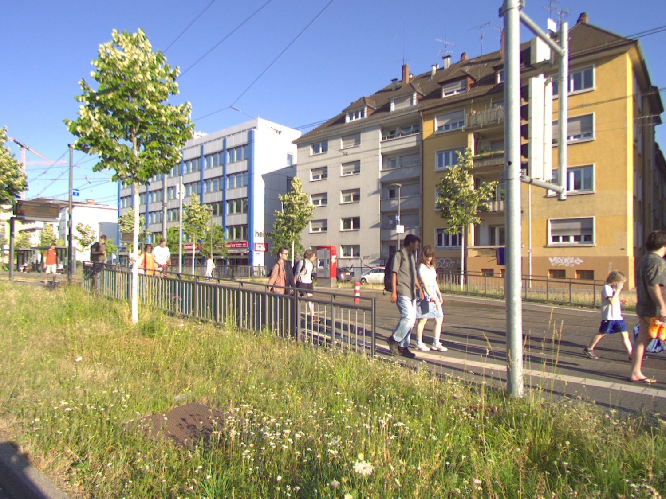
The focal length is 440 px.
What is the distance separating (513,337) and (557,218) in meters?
25.2

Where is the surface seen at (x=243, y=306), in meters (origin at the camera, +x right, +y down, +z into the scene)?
(-1.59, 0.99, 7.75)

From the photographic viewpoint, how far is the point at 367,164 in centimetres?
4380

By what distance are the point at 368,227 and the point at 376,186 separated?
388 centimetres

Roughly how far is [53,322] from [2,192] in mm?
8552

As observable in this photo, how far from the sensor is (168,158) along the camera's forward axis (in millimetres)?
7966

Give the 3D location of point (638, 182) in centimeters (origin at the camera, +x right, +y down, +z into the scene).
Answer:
(2168, -466, 3328)

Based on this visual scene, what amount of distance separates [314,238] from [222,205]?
1647 cm

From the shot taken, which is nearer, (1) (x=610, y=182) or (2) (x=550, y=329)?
(2) (x=550, y=329)

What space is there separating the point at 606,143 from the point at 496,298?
59.6ft

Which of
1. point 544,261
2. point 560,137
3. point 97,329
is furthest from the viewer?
point 544,261

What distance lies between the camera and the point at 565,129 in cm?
630

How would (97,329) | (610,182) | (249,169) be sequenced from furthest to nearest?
(249,169) → (610,182) → (97,329)

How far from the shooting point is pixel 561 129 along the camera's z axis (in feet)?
20.4

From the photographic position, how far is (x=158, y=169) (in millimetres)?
7864

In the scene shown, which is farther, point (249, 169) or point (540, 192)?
point (249, 169)

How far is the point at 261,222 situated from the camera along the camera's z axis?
182ft

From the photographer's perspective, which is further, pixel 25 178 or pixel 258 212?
pixel 258 212

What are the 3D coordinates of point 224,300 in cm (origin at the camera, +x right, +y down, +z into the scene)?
(-205, 93, 819)

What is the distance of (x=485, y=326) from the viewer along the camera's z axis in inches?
415

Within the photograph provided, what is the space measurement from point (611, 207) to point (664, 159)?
24602 mm

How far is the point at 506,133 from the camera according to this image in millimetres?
4867

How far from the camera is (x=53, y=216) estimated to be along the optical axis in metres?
18.1
